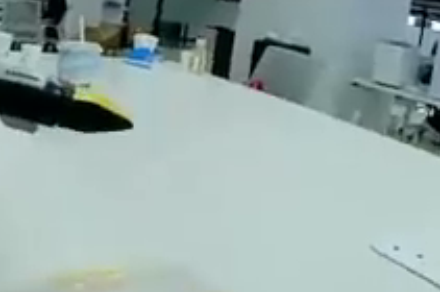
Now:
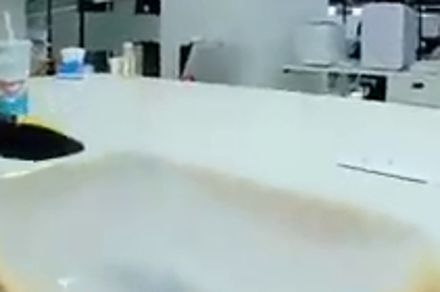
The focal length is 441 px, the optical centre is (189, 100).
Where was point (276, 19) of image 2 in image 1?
[354, 29]
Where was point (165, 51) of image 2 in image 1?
[239, 44]
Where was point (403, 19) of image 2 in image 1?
out of view
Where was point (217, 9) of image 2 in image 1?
[298, 9]
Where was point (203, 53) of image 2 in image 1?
[275, 56]
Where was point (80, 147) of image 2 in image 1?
moved
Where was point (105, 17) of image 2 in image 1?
out of view
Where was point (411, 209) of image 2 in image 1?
out of view
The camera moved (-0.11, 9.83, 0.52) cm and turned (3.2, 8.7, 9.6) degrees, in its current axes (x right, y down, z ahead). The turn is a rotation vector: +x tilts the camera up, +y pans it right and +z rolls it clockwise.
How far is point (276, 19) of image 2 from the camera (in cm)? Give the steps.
In image 1: (354, 29)
Lens distortion: too large to triangulate
Estimated depth ~ 313.5 cm
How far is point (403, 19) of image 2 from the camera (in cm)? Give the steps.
In image 1: out of view, so can't triangulate
Estimated depth ~ 233.1 cm
